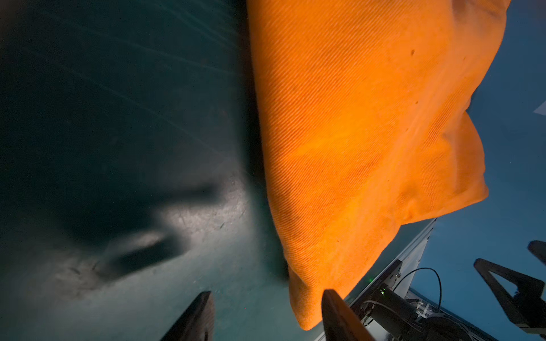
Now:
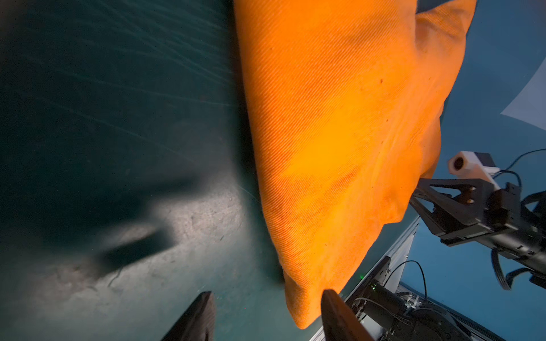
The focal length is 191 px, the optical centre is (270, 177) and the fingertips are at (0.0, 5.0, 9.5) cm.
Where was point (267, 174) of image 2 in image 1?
[274, 154]
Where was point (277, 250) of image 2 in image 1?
[283, 242]
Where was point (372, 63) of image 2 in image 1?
[403, 28]
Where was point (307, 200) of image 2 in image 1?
[319, 188]
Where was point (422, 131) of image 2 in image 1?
[447, 122]
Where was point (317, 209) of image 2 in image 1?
[330, 200]
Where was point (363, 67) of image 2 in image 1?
[392, 32]
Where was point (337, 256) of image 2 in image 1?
[348, 254]
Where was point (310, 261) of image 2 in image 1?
[318, 257]
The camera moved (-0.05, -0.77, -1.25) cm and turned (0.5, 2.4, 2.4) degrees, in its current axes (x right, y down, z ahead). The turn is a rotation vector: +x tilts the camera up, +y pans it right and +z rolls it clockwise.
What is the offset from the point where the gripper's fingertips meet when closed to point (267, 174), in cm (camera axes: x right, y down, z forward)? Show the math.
Match in image 1: (274, 154)
Lens distortion: small
Corrected for the turn = (274, 154) rotated by (-0.5, -2.4, -2.4) degrees = (265, 156)
Parallax in y = 156 - 174 = -18 px
Pixels from centre = 156 - 177 = -21 px
Depth = (focal length × move down - pixels from centre × move ahead) / parallax = (191 × (-0.77) - (-21) × (-1.25)) / (-18) = (-147.07 - 26.25) / (-18) = -173.32 / (-18) = 9.6 cm
Right of the camera = (x - centre x) × depth / focal length = (267 - 270) × 9.6 / 191 = -0.2 cm
Down from the camera = (y - centre y) × depth / focal length = (174 - 177) × 9.6 / 191 = -0.2 cm
Offset = (right, down, depth) - fingertips = (-0.2, -0.2, 9.6) - (0.0, 5.0, 9.5) = (-0.2, -5.2, 0.1) cm
Between the fingers? no
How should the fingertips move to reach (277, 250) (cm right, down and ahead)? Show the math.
Match in image 1: (283, 242)
Lens distortion: small
Corrected for the turn = (283, 242) rotated by (-0.5, -2.4, -2.4) degrees = (278, 243)
Parallax in y = 243 - 250 = -7 px, too small to triangulate
Estimated depth ≈ 12.5 cm
Right of the camera ≈ 0.5 cm
Down from the camera ≈ 4.5 cm
Offset = (right, down, depth) - fingertips = (0.5, 4.5, 12.5) - (0.0, 5.0, 9.5) = (0.5, -0.5, 3.0) cm
Between the fingers? no
